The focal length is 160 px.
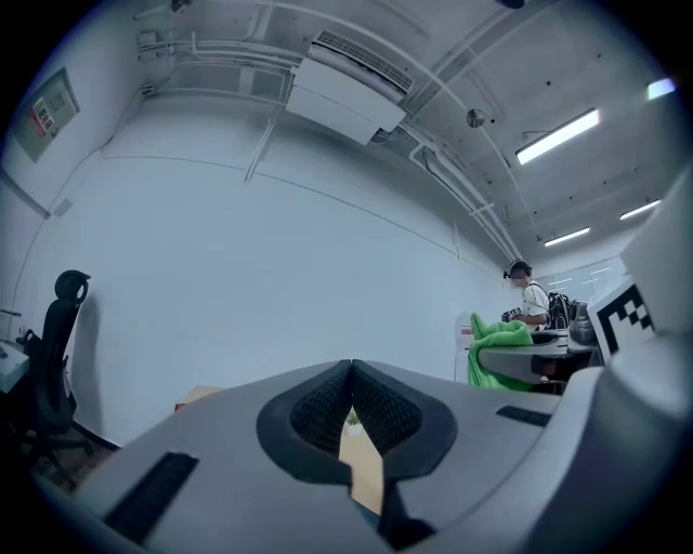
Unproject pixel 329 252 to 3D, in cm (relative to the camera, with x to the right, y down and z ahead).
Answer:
(-15.7, -19.3, 120.3)

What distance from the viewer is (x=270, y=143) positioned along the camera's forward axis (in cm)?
118.6

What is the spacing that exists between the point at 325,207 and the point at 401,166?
1.656 meters

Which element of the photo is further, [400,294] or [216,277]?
[400,294]

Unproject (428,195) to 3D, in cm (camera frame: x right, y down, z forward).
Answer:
(119.6, -129.0, 223.5)

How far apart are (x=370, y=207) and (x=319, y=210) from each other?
1.845 feet

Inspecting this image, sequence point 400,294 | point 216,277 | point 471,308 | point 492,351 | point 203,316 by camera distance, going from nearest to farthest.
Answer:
point 492,351 → point 203,316 → point 216,277 → point 400,294 → point 471,308

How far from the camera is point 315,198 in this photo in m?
1.267

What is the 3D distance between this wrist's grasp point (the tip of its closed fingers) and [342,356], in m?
1.031

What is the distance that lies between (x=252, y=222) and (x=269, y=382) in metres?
1.184

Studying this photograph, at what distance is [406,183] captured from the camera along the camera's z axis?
2.019 metres

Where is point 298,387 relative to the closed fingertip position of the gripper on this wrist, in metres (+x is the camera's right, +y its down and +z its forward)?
(-0.034, 0.001, -0.040)

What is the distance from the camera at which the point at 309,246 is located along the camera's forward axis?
113.6cm

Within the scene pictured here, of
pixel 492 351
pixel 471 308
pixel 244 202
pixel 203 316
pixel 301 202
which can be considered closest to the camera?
pixel 492 351

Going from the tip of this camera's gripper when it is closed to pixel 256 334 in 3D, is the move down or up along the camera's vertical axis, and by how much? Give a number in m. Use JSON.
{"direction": "down", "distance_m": 0.270}

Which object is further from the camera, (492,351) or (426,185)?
(426,185)

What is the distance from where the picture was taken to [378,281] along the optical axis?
1.354 meters

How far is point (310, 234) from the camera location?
45.86 inches

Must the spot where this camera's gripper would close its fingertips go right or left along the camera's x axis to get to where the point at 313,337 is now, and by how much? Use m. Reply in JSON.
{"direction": "left", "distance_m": 0.242}

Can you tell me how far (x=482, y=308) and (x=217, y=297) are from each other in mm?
3377

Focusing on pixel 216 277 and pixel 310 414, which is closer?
pixel 310 414

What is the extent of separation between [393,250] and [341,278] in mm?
659

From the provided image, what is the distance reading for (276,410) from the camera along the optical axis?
52mm

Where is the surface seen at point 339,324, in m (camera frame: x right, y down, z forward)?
(-0.077, 0.311, 1.086)

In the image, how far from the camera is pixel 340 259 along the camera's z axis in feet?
4.050

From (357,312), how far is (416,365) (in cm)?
78.2

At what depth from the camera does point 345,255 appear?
126.2 cm
